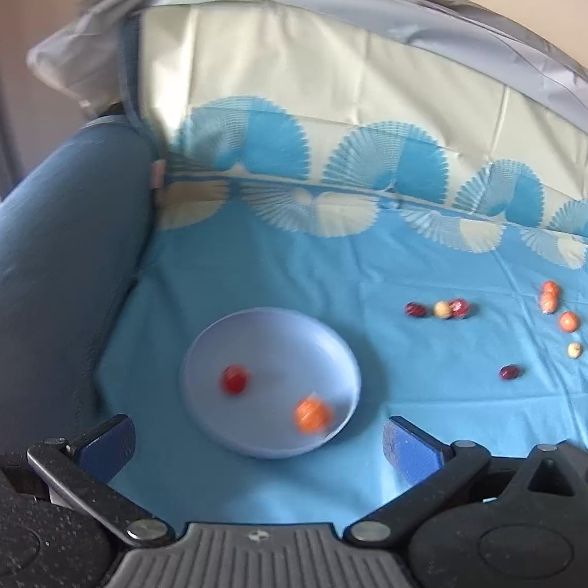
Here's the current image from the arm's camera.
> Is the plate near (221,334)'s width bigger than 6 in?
yes
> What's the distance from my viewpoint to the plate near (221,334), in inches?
18.2 in
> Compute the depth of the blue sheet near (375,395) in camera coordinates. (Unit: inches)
17.2 in
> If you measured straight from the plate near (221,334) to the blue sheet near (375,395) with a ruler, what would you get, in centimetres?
20.0 cm
